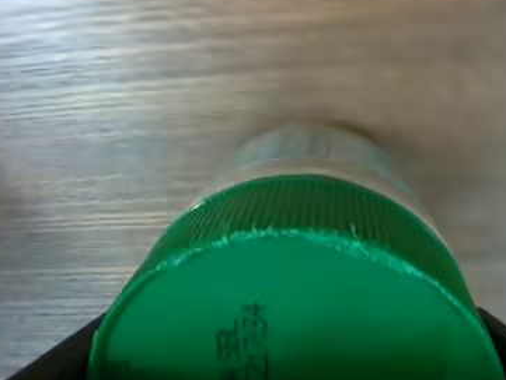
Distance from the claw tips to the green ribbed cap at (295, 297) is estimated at 33 mm.
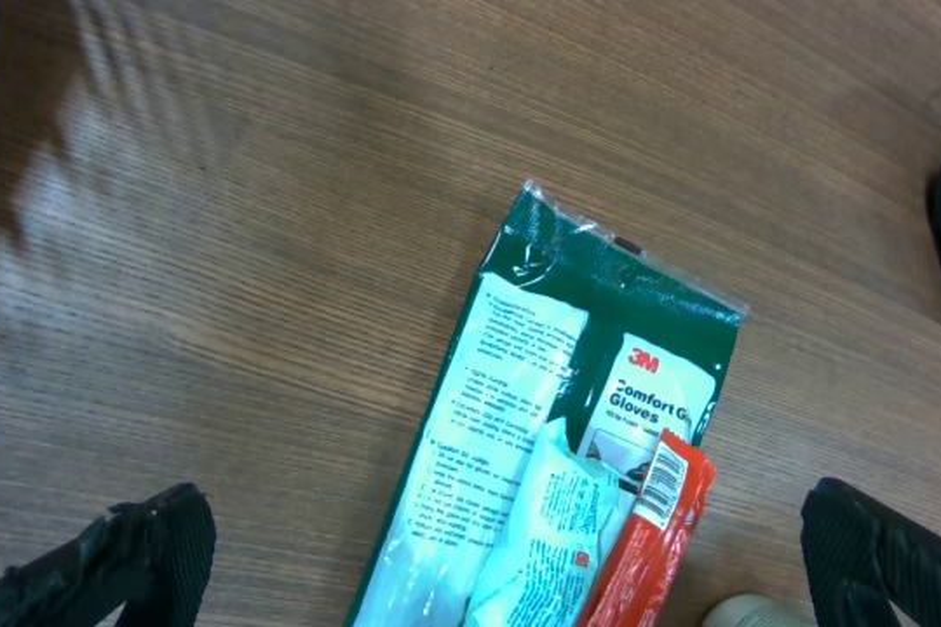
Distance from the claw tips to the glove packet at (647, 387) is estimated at 182 mm.
